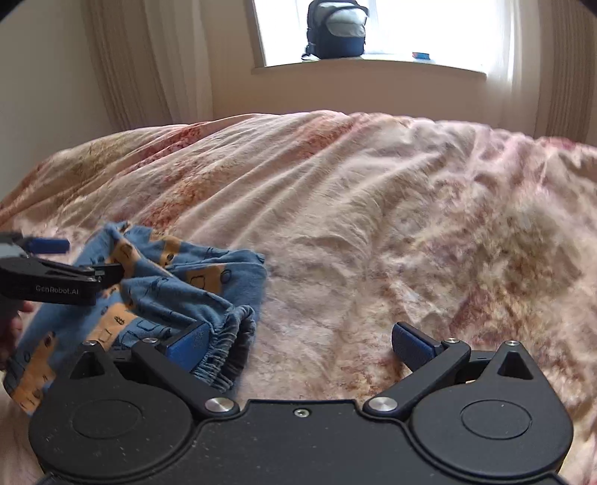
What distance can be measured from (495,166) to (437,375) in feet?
0.897

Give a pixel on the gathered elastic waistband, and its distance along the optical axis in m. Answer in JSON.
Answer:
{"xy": [227, 335], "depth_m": 0.141}

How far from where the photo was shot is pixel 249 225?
0.248 meters

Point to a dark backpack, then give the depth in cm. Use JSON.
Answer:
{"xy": [337, 29], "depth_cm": 115.2}

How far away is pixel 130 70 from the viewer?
4.486 feet

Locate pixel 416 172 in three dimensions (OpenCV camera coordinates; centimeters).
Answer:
(11.6, -8.6, 25.6)

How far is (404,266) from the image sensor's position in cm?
19.4

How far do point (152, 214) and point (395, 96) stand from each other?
1435mm

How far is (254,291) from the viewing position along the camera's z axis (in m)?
0.188

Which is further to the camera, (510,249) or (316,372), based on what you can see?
(510,249)

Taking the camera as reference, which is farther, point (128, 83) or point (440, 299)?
point (128, 83)

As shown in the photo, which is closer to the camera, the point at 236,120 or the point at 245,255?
the point at 245,255

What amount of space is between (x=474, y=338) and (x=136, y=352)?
18.2 centimetres

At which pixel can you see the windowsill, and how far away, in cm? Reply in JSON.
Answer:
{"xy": [387, 58], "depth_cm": 120.4}

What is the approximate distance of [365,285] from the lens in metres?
0.193

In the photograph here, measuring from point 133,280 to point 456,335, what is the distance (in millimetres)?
231

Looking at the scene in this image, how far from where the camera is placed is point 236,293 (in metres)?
0.184

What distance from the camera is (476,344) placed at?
0.146 metres

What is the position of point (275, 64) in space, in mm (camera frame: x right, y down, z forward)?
(-150, -1120, 1338)

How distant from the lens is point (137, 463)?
34 millimetres
